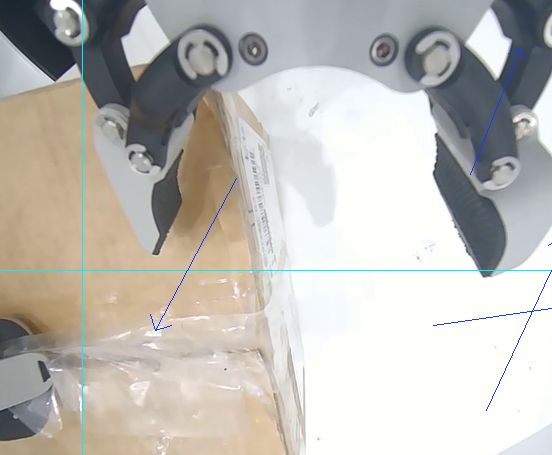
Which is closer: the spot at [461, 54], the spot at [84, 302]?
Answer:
The spot at [461, 54]
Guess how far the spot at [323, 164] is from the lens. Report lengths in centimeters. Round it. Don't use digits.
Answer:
Twenty-nine centimetres
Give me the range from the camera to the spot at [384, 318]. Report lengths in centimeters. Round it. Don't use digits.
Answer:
Thirty centimetres
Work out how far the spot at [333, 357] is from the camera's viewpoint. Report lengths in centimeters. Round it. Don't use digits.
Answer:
Thirty-one centimetres
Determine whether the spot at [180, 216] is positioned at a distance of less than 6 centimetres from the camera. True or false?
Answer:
False
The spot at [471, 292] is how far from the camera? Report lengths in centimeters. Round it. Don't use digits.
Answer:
Twenty-nine centimetres
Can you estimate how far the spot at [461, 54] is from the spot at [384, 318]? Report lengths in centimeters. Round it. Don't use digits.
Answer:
Twenty-eight centimetres
